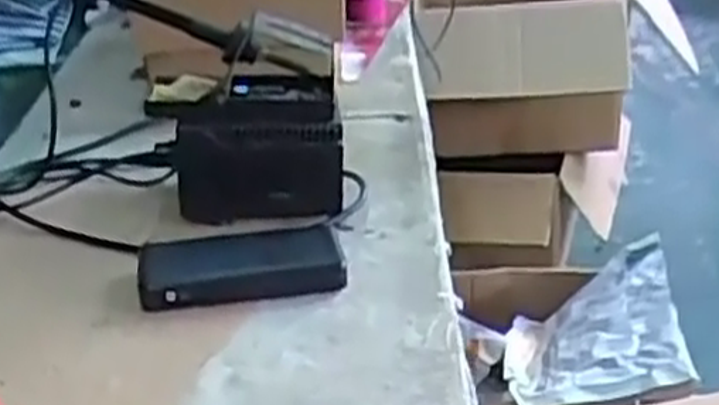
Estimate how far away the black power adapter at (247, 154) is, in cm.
88.3
